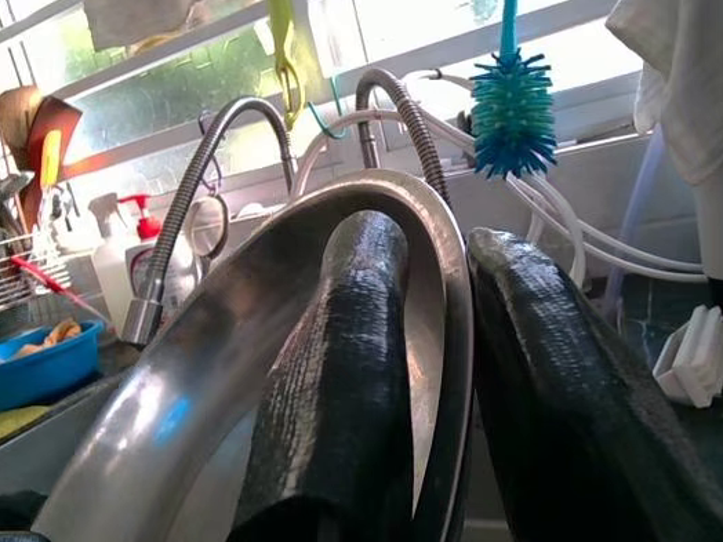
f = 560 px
The surface at (x=8, y=91) lies at roughly 74 centimeters from the camera.
Comparing the surface at (x=217, y=246) and the surface at (x=294, y=242), the more distant object is the surface at (x=217, y=246).
Between the surface at (x=687, y=266) and the surface at (x=536, y=339), the one more in the foreground is the surface at (x=536, y=339).
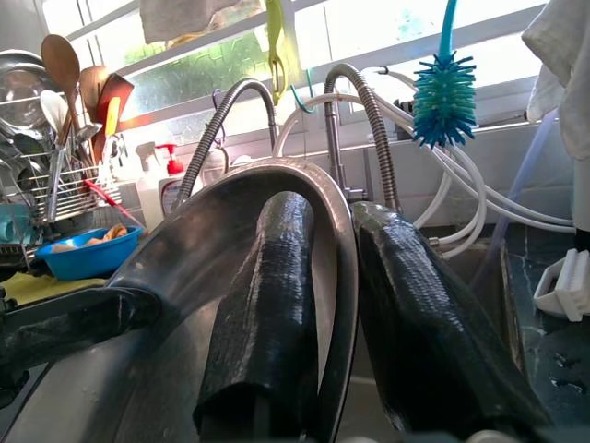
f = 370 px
The surface at (x=267, y=45) lies at roughly 59 centimeters from the camera.
Comparing the surface at (x=503, y=283) and the surface at (x=73, y=50), the more distant object is the surface at (x=73, y=50).
Between the surface at (x=307, y=303) and the surface at (x=154, y=307), the one more in the foreground is the surface at (x=307, y=303).
